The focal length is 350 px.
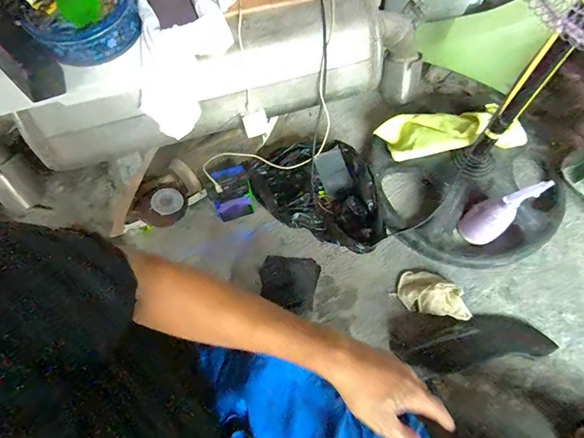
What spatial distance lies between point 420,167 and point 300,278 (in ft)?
1.308

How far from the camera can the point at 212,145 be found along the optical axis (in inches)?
31.89

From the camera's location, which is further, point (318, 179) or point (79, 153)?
point (318, 179)

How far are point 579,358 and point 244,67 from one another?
2.992ft

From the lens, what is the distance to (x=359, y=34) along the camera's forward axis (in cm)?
71.4

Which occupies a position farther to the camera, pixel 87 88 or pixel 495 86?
pixel 495 86

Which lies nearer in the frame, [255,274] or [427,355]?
[427,355]

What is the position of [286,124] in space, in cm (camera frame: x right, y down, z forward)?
(-1.6, -26.5, 98.4)

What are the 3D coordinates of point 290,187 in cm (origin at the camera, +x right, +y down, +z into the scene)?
(-0.4, -7.9, 87.0)

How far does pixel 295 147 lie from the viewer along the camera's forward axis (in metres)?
0.897

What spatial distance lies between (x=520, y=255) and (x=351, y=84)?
0.553m

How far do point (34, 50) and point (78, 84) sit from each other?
7.4 centimetres

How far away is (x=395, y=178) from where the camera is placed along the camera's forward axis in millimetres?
880

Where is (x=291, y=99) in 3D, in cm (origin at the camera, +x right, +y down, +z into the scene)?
(0.0, -25.5, 74.9)

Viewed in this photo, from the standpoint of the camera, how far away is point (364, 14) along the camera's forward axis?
705 millimetres

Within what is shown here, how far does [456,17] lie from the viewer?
2.917 ft

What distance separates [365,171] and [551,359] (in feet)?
1.814

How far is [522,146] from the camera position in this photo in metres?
0.851

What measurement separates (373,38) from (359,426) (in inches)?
27.53

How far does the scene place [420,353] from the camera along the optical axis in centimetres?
73.0

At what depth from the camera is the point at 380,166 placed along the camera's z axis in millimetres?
891

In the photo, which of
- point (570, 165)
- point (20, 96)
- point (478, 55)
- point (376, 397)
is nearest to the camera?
point (376, 397)

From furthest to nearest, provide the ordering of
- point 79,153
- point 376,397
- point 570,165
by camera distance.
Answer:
1. point 570,165
2. point 79,153
3. point 376,397
